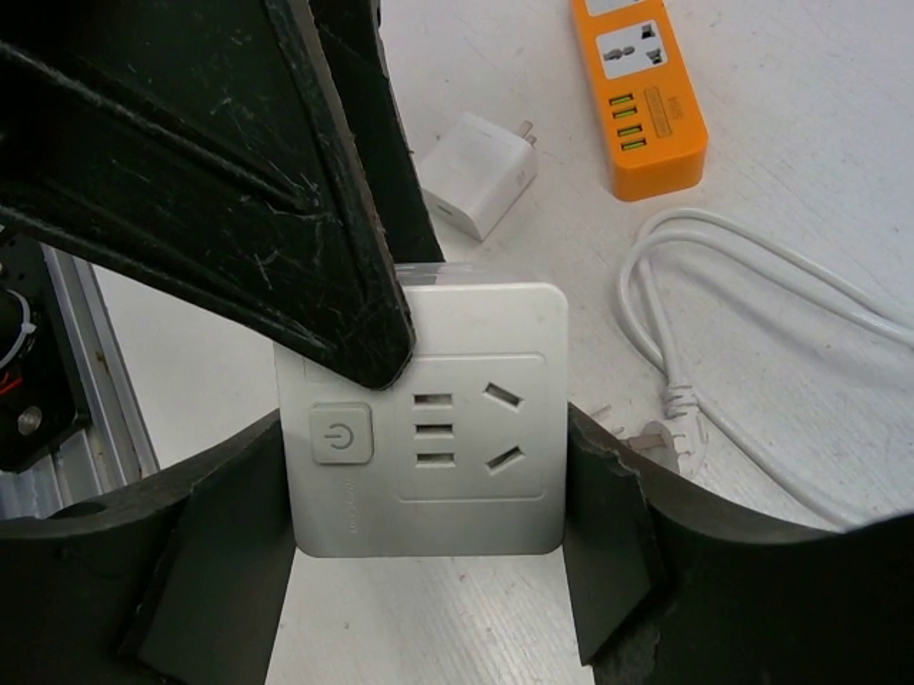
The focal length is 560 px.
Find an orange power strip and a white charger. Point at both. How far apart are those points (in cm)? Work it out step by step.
Orange power strip: pixel (637, 94), depth ≈ 30.3 cm
White charger: pixel (483, 171), depth ≈ 31.4 cm
Offset in the image plane ≈ 9.2 cm
Depth offset = 31.4 − 30.3 = 1.1 cm
Distance = √(offset in the image plane² + depth offset²) = √(9.2² + 1.1²) = 9.3 cm
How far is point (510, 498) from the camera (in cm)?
11.5
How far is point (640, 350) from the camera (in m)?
0.289
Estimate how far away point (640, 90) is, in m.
0.303
